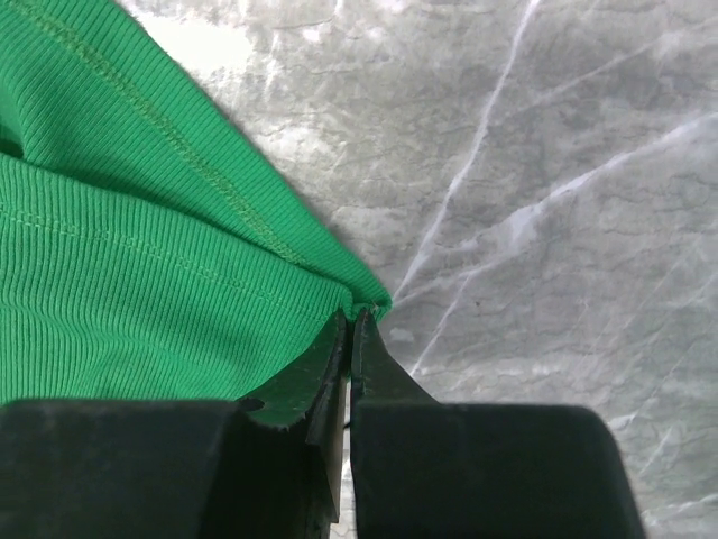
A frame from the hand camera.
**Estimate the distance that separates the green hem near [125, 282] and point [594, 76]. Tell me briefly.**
Close to 160 millimetres.

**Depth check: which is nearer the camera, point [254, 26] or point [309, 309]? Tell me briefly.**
point [254, 26]

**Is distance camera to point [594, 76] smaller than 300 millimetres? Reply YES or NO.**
YES

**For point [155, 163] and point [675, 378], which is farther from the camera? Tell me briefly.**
That's point [675, 378].

